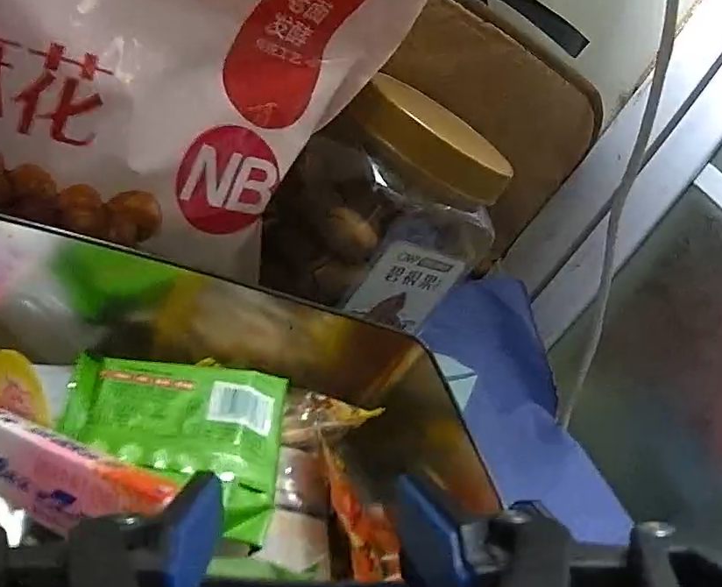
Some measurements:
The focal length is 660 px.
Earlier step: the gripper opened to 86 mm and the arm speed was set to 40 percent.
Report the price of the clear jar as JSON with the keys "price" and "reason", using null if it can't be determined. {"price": null, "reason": "The photo doesn't show what the jar costs."}
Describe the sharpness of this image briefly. Somewhat soft and grainy
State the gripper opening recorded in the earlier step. 86 mm
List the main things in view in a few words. Snack packets, container, large bag, jar, blue sheet, cable, gripper
Looking at this photo, what's the depth of the big pink bag @ (92, 55)? Report lengths in millimeters. No need to be exact. 196 mm
Straight-line distance, the green packet @ (180, 425) to the pink packet @ (12, 461)? Report lengths in millimeters. No need to be exact. 57 mm
